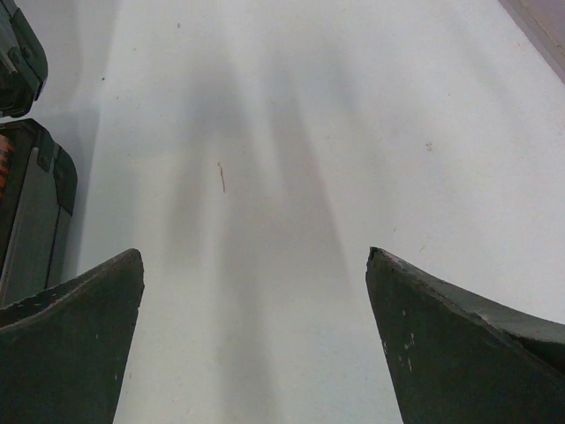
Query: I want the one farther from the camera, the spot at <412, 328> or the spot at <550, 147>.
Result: The spot at <550, 147>
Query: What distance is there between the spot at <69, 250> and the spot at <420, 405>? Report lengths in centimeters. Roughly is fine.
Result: 22 cm
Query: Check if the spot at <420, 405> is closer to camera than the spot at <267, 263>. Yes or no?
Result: Yes
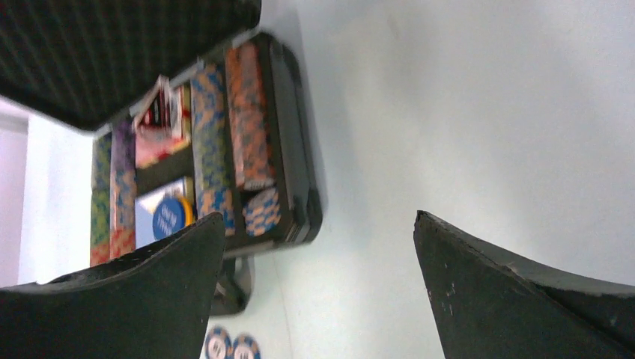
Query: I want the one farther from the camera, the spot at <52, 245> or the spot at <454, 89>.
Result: The spot at <52, 245>
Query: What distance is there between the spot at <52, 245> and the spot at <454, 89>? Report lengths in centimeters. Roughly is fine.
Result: 74 cm
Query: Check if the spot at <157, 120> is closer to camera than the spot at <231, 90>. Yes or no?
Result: No
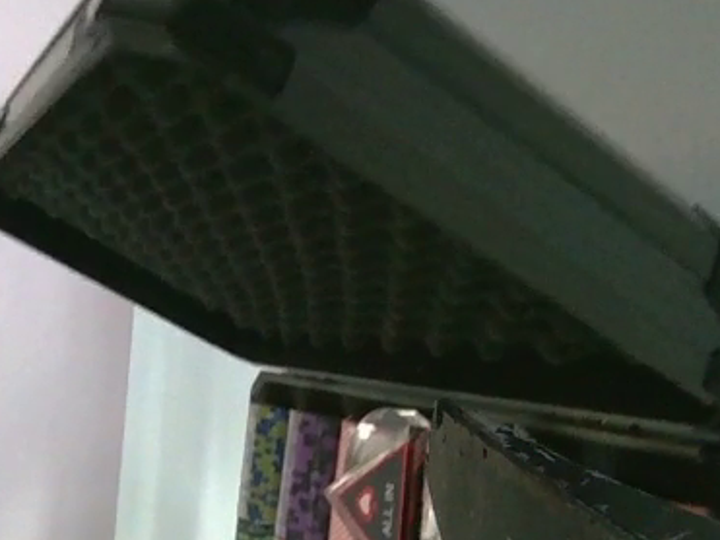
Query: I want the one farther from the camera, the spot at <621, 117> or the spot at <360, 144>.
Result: The spot at <621, 117>
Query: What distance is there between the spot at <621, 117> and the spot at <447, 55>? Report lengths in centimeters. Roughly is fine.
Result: 22 cm
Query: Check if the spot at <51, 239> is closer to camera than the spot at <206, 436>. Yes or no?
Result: Yes
